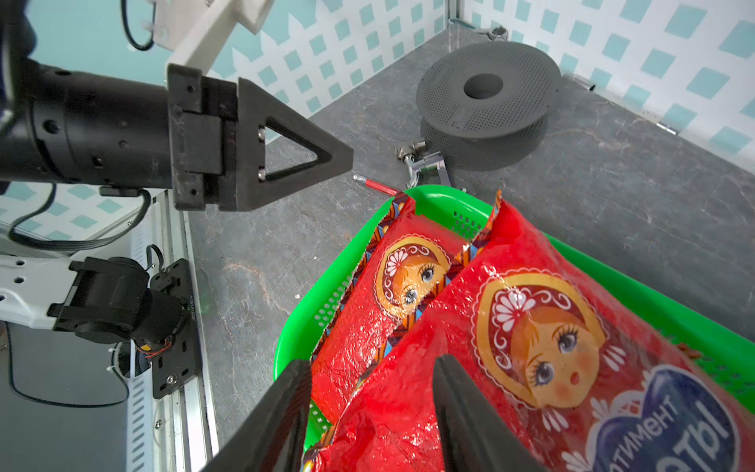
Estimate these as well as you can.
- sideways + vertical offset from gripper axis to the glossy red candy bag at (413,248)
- 0.035 meters right and 0.030 meters down
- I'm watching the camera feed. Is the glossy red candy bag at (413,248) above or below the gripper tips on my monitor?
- above
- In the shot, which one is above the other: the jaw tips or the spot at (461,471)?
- the jaw tips
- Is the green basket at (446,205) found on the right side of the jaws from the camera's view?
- yes
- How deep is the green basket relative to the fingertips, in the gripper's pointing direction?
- 0.220 meters
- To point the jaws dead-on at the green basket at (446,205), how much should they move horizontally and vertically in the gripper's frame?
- 0.083 meters right and 0.024 meters down
